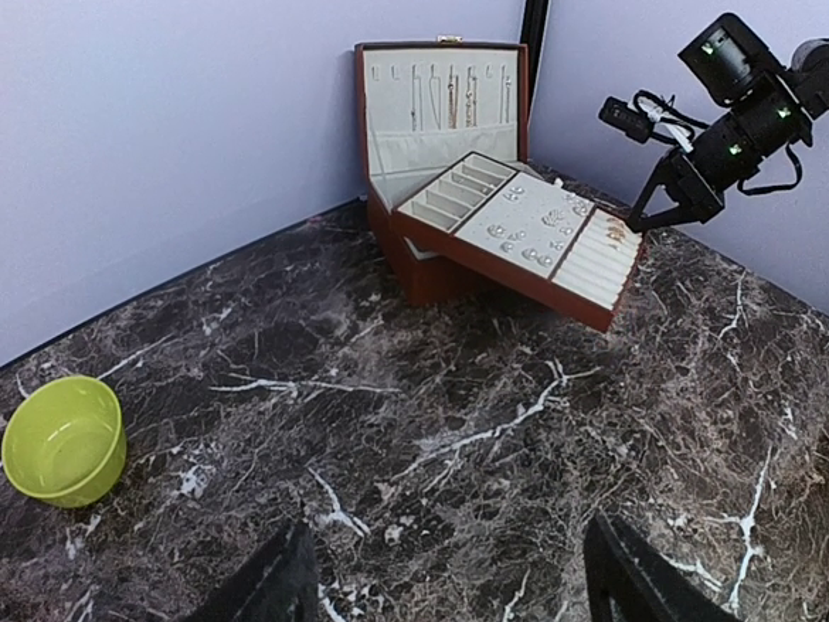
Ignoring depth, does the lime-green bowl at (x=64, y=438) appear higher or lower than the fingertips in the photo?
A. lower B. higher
B
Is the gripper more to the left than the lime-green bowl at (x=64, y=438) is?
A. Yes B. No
B
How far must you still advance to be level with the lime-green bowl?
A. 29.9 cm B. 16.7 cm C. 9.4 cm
B
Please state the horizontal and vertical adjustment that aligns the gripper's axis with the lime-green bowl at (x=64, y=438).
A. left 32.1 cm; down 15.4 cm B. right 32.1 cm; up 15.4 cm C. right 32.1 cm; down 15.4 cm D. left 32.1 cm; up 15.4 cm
A
